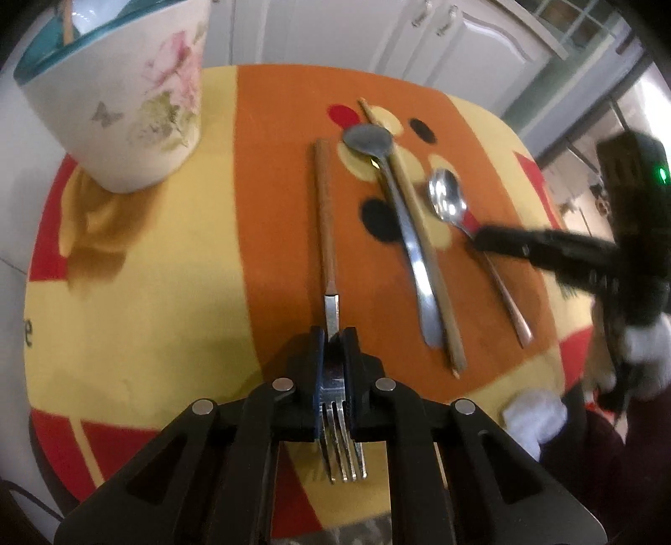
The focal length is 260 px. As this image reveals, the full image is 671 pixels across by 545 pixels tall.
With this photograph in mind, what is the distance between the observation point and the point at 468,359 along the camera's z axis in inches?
5.69

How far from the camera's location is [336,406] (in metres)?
0.113

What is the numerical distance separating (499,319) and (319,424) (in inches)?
6.30

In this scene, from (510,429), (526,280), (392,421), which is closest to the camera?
(392,421)

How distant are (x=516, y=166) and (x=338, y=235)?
28.1 centimetres

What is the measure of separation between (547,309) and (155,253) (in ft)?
1.036

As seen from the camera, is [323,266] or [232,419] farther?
[323,266]

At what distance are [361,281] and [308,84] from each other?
19.7cm

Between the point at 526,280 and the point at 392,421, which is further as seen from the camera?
the point at 526,280

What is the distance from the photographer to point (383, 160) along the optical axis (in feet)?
0.554

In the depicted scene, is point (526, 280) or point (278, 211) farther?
point (526, 280)

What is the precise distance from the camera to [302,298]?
134 mm

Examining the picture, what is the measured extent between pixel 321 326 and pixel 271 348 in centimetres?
2.8

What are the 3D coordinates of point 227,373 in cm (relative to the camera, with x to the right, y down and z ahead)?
(-5.1, 4.8, 11.2)

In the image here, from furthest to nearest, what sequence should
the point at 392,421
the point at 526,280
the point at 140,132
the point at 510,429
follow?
the point at 526,280, the point at 510,429, the point at 140,132, the point at 392,421

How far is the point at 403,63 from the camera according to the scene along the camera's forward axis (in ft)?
1.600

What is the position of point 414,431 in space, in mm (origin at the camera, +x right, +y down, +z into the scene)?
(22, 41, 56)

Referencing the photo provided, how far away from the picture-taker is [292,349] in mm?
124

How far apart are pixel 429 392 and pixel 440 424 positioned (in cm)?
7.4

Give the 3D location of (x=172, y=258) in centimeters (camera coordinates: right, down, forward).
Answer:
(-8.7, -0.9, 12.3)

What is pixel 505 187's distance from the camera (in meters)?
0.221

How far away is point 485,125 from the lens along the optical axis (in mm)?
263

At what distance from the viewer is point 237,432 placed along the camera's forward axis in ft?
0.181
